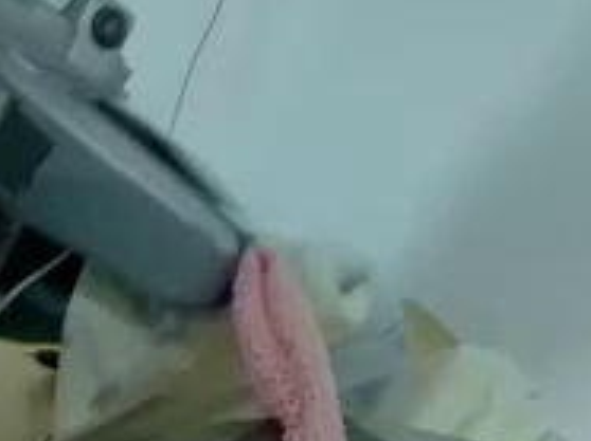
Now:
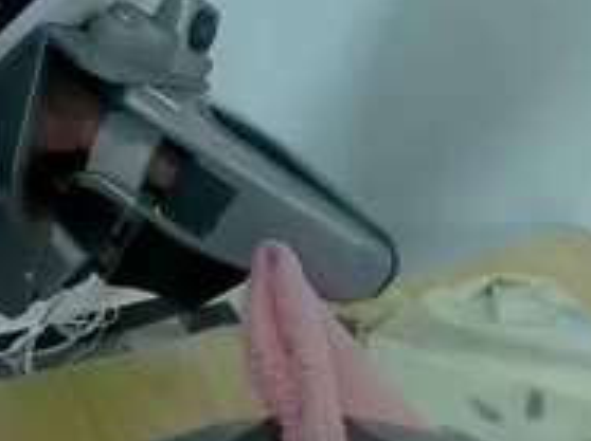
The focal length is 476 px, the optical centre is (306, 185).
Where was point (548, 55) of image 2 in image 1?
[402, 178]
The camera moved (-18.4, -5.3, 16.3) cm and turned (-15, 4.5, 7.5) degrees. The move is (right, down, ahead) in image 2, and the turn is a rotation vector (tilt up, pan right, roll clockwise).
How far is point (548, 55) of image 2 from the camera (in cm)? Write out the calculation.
In image 1: (402, 178)
Lens distortion: too large to triangulate
Estimated depth ≈ 45.8 cm
